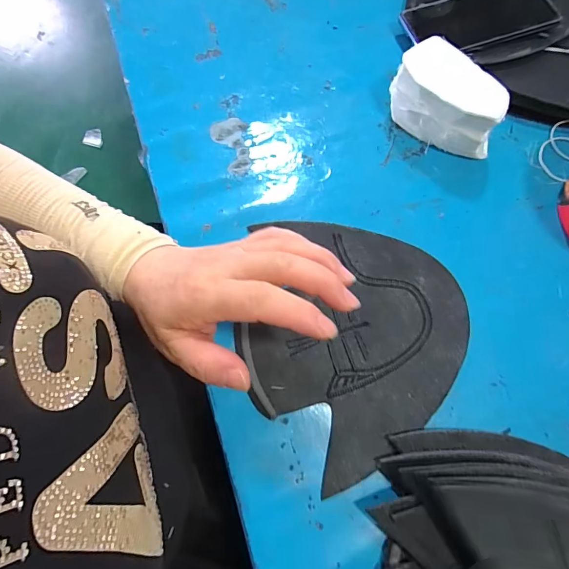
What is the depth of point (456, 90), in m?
0.33
